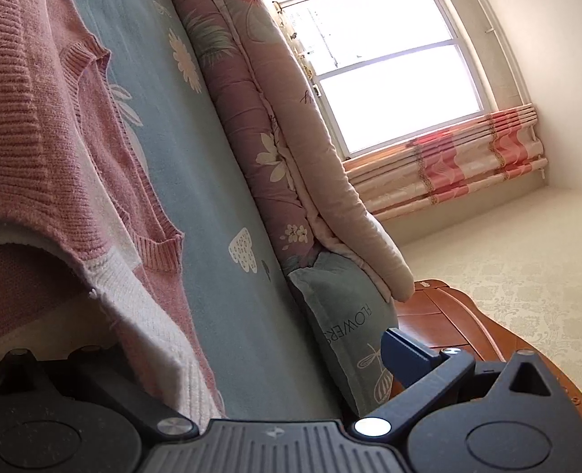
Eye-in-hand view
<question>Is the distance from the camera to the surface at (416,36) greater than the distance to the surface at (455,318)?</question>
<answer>yes</answer>
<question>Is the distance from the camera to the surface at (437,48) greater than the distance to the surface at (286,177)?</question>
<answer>yes</answer>
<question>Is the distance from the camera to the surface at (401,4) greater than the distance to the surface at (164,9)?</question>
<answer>yes</answer>
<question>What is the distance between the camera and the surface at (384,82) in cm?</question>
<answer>232 cm from the camera.</answer>
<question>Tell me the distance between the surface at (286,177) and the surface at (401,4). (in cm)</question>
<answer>About 244 cm.</answer>
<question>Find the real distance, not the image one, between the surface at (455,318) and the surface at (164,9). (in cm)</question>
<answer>~135 cm</answer>
